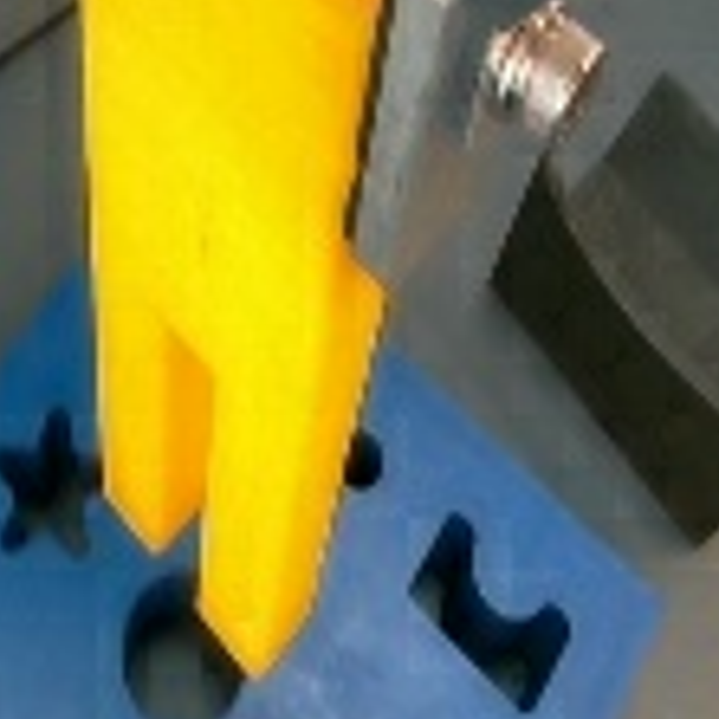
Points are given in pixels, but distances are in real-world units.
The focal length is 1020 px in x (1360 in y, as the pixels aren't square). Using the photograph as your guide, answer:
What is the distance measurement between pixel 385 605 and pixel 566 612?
0.208 feet

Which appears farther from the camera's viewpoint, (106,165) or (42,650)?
(42,650)

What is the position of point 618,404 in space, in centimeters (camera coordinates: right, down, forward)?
(10.5, 1.3, 44.8)

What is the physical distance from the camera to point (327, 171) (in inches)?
5.20

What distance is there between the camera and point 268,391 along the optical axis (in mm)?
170

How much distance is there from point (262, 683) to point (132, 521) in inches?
4.57

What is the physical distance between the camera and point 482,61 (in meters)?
0.113

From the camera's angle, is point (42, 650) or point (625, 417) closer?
point (42, 650)

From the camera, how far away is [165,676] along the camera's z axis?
386mm

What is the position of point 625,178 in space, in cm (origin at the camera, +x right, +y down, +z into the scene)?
(12.2, -6.5, 50.1)

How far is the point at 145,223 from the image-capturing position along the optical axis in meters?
0.171

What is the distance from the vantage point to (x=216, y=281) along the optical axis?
16.5cm

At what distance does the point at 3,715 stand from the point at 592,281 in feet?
0.835

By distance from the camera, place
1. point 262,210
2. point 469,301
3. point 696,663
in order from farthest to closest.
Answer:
1. point 469,301
2. point 696,663
3. point 262,210

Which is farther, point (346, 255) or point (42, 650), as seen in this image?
point (42, 650)

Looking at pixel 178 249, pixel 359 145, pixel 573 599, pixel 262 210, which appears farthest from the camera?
pixel 573 599

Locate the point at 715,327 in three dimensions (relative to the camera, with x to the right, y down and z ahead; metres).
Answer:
(0.155, -0.012, 0.481)

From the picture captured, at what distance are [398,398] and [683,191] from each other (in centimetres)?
17.7

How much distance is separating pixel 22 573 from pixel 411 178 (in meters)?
0.268

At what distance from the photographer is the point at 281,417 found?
17.2cm

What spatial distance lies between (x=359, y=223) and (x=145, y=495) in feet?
0.400

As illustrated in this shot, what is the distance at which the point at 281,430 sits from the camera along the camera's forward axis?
174 mm

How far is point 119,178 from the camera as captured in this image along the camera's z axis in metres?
0.170
